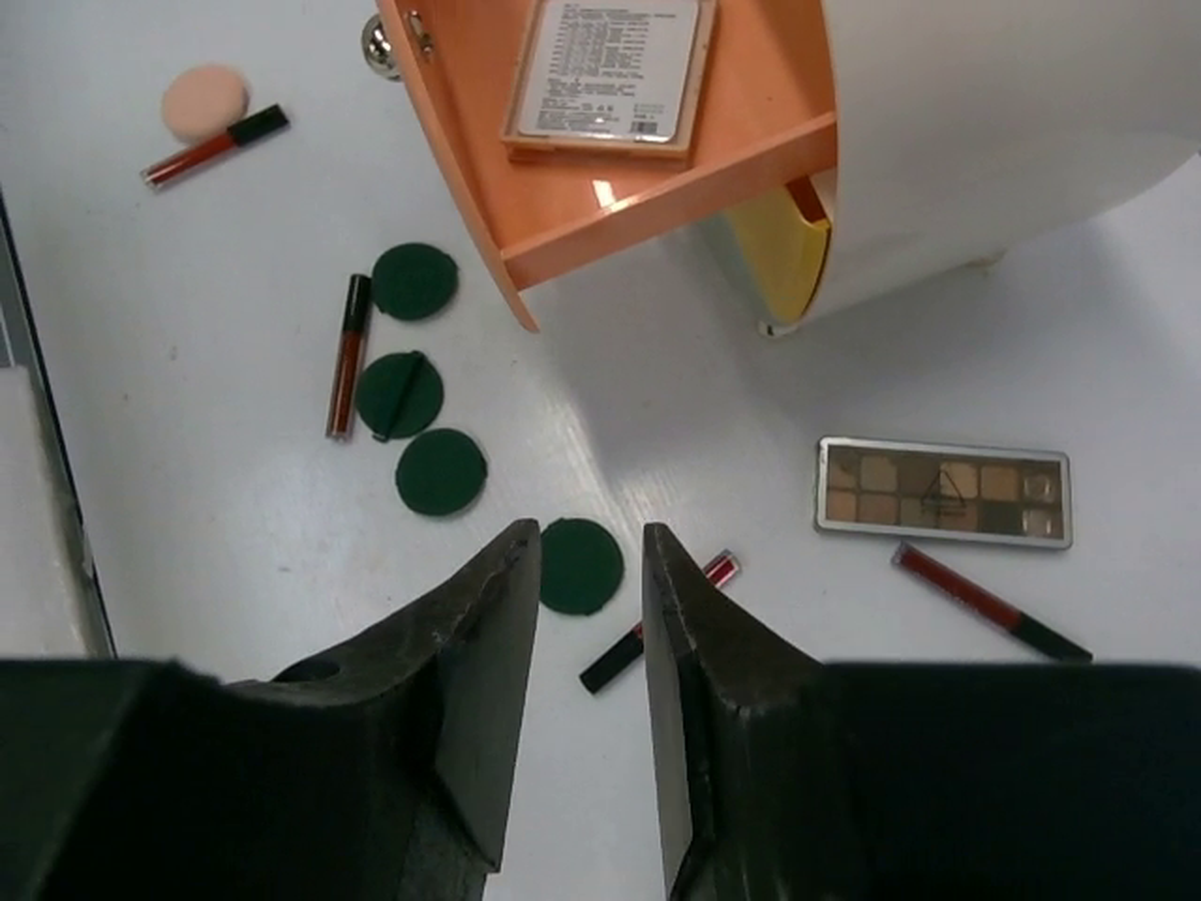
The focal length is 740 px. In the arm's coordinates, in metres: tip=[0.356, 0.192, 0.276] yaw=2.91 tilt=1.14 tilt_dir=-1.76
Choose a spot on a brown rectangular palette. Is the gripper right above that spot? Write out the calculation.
Brown rectangular palette: pixel (989, 496)
Spot straight below the gripper: (645, 609)
Offset right in the image ~ 0.184 m
Offset up in the image ~ 0.058 m
Image right, in the arm's axes = (cos(yaw), sin(yaw)) = (cos(2.91), sin(2.91)) = (-0.973, 0.230)
Image up, in the arm's axes = (-sin(yaw), cos(yaw)) = (-0.230, -0.973)
Move = offset right * image right + offset up * image up = 0.184 * (-0.973, 0.230) + 0.058 * (-0.230, -0.973) = (-0.192, -0.014) m
Goal = tip + move = (0.356, 0.192) + (-0.192, -0.014) = (0.164, 0.178) m
Length of the move = sqrt((-0.192)**2 + (-0.014)**2) = 0.193 m
Lined up (within 0.02 m)? 0.193 >= 0.02, so no
